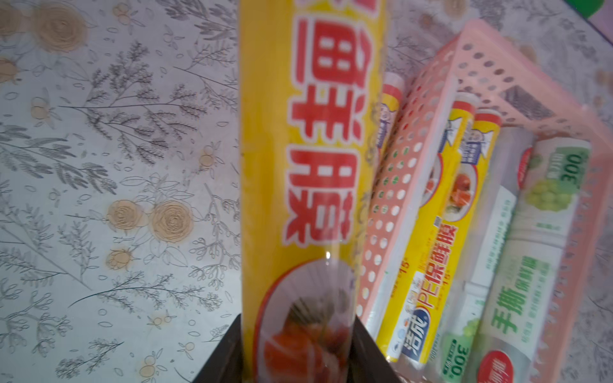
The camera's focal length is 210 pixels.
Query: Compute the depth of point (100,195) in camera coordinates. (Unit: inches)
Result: 7.7
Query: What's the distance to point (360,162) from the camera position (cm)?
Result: 5.0
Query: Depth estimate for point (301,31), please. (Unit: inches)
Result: 1.7
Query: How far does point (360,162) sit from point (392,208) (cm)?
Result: 15.6
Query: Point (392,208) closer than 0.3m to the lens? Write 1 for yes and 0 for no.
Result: 1
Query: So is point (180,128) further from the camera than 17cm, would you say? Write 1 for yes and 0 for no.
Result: 1
